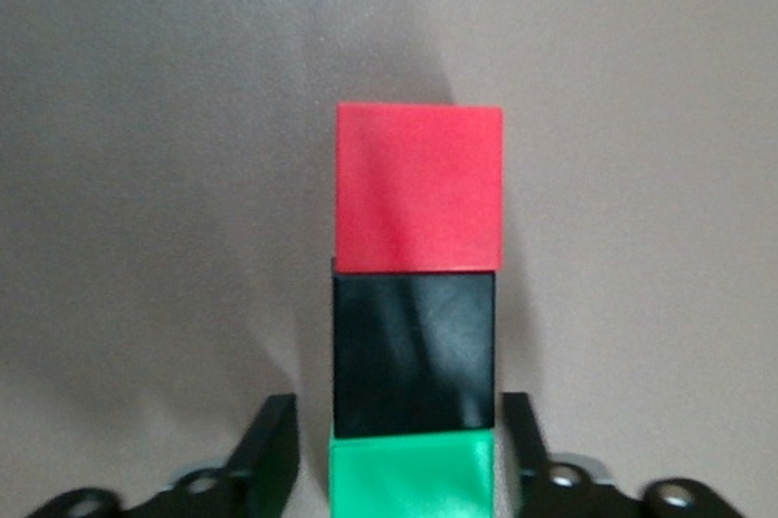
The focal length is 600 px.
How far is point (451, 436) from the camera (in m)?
0.122
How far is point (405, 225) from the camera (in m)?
0.119
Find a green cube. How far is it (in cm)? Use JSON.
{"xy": [411, 495], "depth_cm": 12.0}
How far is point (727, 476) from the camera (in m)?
0.176
